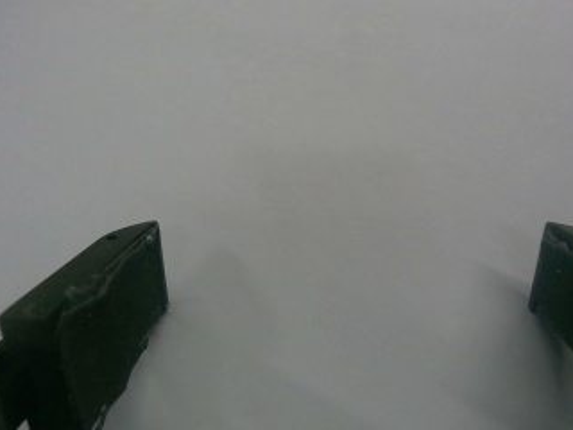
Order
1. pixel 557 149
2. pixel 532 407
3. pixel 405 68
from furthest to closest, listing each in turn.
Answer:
pixel 405 68 → pixel 557 149 → pixel 532 407

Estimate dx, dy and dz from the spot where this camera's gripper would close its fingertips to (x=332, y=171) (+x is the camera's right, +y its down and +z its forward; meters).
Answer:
(-0.002, -0.020, 0.013)

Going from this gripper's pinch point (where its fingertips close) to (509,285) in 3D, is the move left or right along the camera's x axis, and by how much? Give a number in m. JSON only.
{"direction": "right", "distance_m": 0.043}

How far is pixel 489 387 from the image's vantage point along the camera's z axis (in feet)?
0.282

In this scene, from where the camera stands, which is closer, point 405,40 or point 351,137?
point 351,137

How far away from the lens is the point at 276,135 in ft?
0.445

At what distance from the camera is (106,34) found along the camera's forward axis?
18.2cm

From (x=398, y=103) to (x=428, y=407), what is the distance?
0.103m

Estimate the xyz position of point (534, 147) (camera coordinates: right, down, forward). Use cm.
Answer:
(8.4, -2.3, 12.6)

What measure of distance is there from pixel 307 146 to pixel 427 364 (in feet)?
0.252

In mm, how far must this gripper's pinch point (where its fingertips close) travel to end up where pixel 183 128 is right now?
71

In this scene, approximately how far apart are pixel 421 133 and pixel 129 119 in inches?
4.12

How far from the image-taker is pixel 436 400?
0.280ft

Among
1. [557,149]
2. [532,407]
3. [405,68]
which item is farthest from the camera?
[405,68]

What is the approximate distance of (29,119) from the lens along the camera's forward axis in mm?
148

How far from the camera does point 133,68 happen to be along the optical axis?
0.164m

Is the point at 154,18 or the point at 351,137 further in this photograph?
the point at 154,18

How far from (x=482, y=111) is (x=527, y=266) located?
0.063 metres

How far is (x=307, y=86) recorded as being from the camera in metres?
0.151

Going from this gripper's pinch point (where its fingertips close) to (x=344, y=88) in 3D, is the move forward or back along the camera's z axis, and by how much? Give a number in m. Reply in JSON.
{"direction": "forward", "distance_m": 0.038}

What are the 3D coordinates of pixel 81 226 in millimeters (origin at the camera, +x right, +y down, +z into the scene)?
(-60, 3, 119)

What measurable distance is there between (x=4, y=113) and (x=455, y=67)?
0.575ft

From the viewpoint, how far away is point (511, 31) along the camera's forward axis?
0.557 ft

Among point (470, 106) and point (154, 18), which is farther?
point (154, 18)

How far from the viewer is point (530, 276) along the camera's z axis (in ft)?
0.333

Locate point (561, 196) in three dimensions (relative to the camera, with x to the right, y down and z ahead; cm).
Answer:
(8.6, -0.6, 11.5)
